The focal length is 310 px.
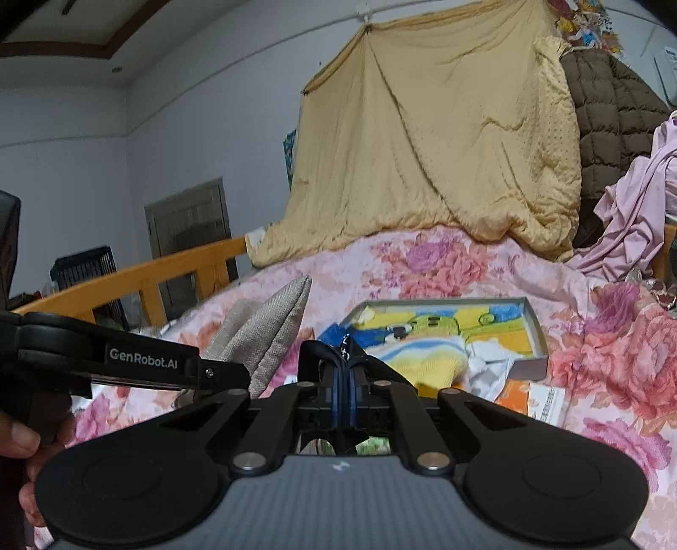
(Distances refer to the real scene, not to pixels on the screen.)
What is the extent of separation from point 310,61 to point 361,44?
30.2cm

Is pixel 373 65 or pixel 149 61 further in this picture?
pixel 149 61

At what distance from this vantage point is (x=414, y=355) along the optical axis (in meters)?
0.284

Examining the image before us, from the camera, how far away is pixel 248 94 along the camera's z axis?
1.487 metres

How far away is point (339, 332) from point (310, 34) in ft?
5.266

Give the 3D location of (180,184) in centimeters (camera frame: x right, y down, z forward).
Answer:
(-112.6, -76.1, 187.9)

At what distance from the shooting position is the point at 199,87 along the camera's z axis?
5.234ft

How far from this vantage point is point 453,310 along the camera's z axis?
616 mm

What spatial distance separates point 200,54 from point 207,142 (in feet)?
2.352

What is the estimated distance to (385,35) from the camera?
1.091 metres

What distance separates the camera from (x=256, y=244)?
99.4 cm

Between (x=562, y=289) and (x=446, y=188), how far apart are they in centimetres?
55.5

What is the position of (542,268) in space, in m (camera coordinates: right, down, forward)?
(0.454, -0.059, 0.608)

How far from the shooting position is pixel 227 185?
171.6 centimetres

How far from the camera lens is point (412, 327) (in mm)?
599

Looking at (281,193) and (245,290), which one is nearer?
(245,290)

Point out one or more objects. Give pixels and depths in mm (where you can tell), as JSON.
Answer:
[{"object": "brown padded jacket", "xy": [609, 114]}, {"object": "open shallow box", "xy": [534, 325], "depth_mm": 459}, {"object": "yellow quilt", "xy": [436, 148], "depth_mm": 1005}, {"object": "strap", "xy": [334, 351]}]

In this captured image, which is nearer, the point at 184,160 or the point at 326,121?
the point at 326,121
